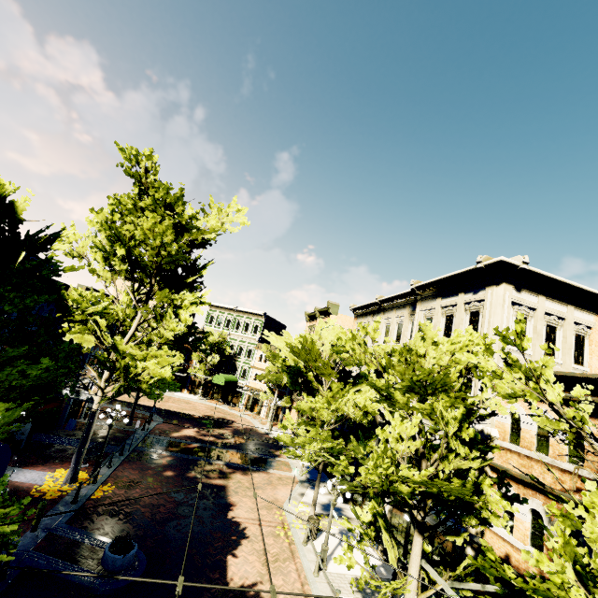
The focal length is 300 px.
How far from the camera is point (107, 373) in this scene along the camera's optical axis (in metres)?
15.1

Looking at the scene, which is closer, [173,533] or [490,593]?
[490,593]

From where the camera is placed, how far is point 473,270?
13.5 metres

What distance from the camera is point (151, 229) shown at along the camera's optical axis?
14719 mm

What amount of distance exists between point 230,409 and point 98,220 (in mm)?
32839

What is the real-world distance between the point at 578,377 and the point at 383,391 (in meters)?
6.17

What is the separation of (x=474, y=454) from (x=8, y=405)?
463 inches

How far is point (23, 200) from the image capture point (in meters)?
6.27

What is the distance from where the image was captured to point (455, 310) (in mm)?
14789

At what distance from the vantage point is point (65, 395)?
40.7 feet

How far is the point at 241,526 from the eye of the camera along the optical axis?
48.3ft

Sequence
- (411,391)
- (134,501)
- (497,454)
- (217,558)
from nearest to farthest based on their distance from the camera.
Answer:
(411,391) → (497,454) → (217,558) → (134,501)

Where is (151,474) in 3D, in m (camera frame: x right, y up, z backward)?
(-8.76, -10.43, -17.80)

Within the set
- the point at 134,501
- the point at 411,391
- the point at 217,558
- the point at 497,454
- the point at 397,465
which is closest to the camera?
the point at 411,391

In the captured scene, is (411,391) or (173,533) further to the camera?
(173,533)

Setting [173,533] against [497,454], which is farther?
[173,533]

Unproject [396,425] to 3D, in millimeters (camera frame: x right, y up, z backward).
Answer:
(2704, -3507, -8281)

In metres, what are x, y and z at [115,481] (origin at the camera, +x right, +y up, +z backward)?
(-9.82, -9.77, -16.00)

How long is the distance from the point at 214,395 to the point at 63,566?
36095mm

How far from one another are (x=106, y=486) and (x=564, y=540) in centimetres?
1864

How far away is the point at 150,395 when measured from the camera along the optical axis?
51.6ft

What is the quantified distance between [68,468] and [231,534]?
9.57 m

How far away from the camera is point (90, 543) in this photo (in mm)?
11094
